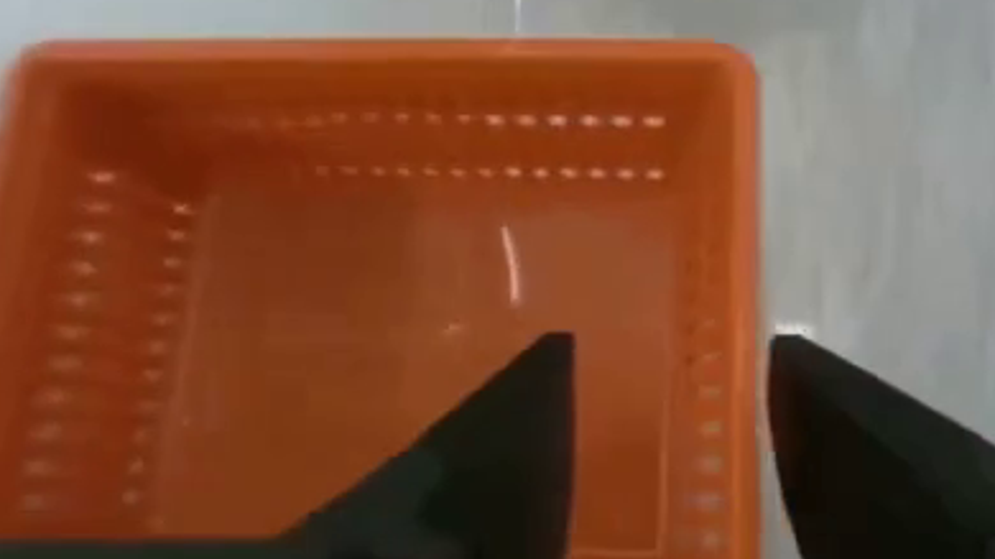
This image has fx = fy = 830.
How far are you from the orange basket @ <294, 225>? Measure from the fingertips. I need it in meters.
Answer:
0.13 m
